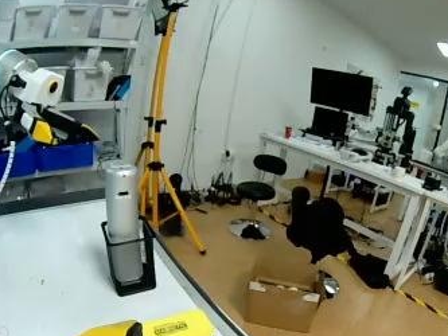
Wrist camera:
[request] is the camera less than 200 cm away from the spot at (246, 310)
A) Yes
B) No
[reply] A
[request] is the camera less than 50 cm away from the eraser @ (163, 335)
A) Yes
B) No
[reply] A
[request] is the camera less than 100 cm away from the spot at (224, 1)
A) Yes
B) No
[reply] B
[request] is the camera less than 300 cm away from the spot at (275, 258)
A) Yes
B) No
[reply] A
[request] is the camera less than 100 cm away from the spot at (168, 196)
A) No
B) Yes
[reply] A
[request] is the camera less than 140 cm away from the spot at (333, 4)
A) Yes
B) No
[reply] B
